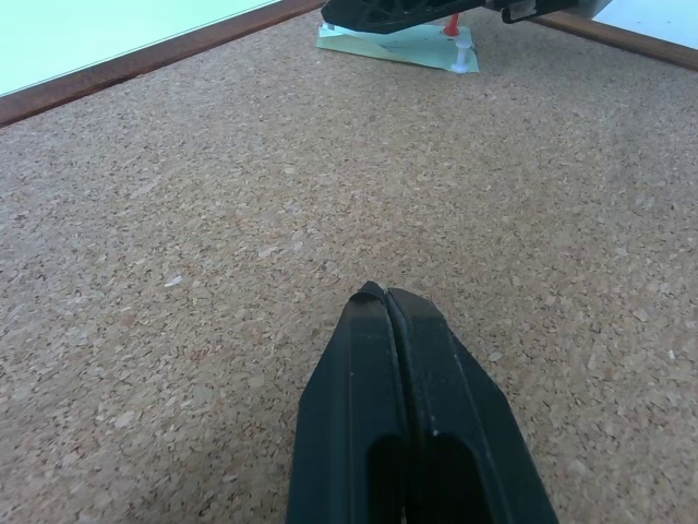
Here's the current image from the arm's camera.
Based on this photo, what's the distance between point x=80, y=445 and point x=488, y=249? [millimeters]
around 107 mm
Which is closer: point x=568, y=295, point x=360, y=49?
point x=568, y=295
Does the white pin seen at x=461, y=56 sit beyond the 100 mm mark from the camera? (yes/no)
yes
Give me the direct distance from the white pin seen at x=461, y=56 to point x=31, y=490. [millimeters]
around 213 mm
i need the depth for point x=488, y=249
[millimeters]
around 120 mm
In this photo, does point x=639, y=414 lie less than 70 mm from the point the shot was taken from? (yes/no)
no
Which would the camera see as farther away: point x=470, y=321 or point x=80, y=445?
point x=470, y=321
